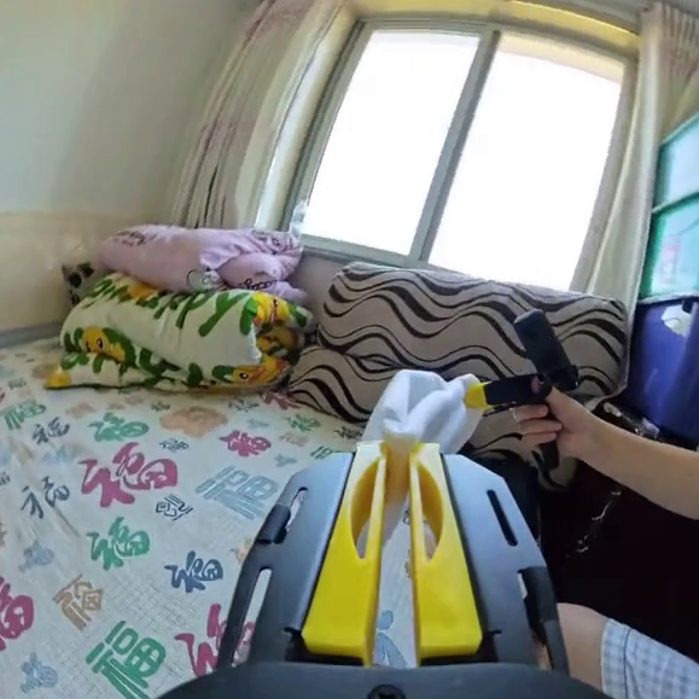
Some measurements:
Q1. what's the real distance point (436, 151) to point (289, 595)
[A] 43 inches
[B] 209 inches
[C] 123 inches
[D] 73 inches
A1. D

Q2. From where this photo was taken, how far away is point (168, 485)?
[A] 73 inches
[B] 24 inches
[C] 42 inches
A2. B

Q3. what is distance of point (436, 151) to the camera
[A] 60 inches
[B] 131 inches
[C] 89 inches
[D] 194 inches
A3. A

